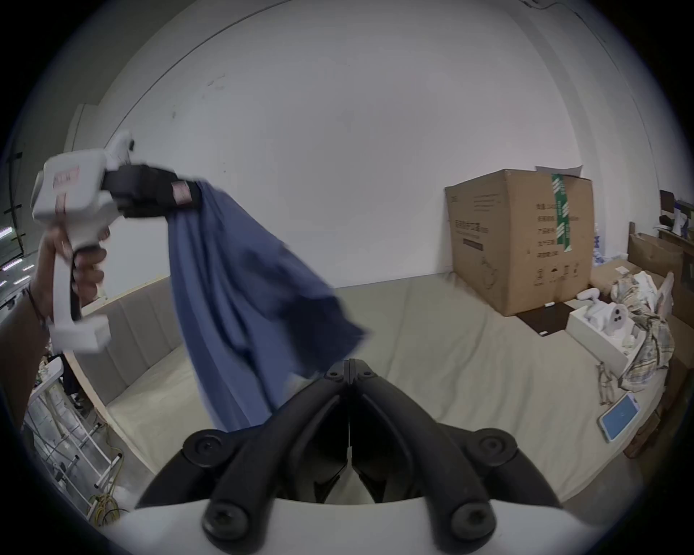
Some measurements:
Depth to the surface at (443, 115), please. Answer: 87.9 cm
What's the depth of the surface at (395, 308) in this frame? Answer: 83.5 cm
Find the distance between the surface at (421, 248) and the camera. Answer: 114.4 cm
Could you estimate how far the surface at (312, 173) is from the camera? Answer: 108.8 cm
